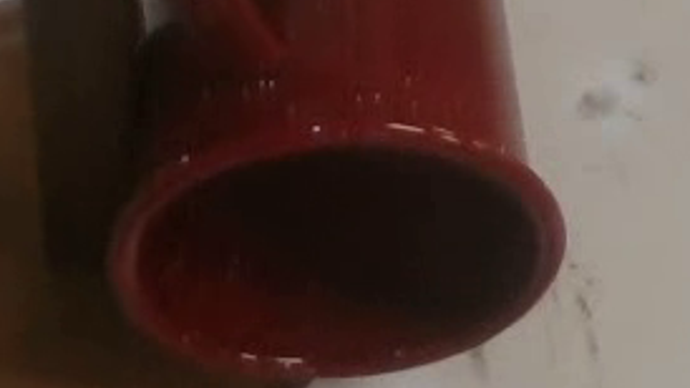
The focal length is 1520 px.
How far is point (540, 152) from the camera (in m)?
0.45
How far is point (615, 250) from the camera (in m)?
0.44
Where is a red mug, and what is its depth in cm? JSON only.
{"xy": [341, 215], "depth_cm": 37.8}
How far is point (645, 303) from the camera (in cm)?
43.2
